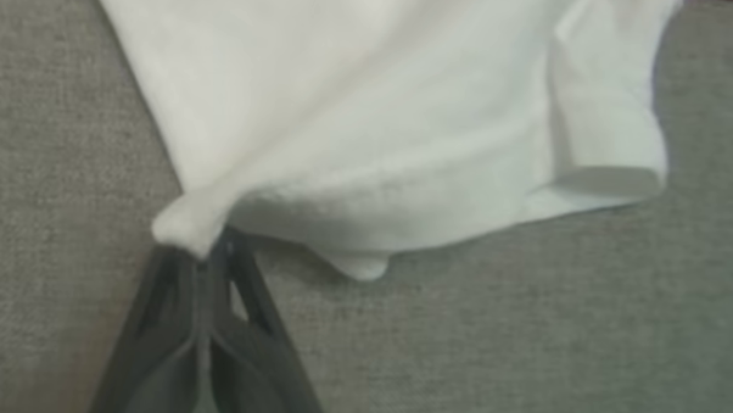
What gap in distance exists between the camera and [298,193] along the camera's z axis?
100 millimetres

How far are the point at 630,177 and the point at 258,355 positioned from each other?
9.6 centimetres

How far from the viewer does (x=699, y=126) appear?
172 mm

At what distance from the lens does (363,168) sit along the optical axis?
0.10m

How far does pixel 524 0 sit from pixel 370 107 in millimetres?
41

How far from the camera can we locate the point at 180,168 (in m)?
0.10

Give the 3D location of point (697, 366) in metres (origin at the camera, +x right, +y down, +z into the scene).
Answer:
(0.074, 0.037, 0.158)

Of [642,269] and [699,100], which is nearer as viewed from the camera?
[642,269]

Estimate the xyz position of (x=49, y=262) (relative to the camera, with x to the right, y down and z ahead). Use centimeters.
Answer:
(-5.0, 0.9, 8.7)

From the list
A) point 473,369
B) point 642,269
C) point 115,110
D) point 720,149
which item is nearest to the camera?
point 115,110

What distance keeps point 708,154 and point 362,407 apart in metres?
0.11

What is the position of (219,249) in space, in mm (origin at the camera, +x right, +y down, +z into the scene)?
(-23, 7, 94)

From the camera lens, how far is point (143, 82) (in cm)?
10.1

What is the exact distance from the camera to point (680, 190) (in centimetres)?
16.4

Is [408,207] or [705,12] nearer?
[408,207]

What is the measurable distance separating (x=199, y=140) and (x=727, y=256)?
134 mm

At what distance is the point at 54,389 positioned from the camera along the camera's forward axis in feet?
0.28

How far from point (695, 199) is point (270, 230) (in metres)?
0.11

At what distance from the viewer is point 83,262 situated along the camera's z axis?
9.0cm

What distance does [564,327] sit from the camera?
0.459 feet

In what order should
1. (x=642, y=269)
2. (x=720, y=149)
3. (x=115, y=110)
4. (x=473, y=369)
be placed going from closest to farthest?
(x=115, y=110), (x=473, y=369), (x=642, y=269), (x=720, y=149)

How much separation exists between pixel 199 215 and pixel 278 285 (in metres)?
0.02

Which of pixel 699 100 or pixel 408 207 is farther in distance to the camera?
pixel 699 100
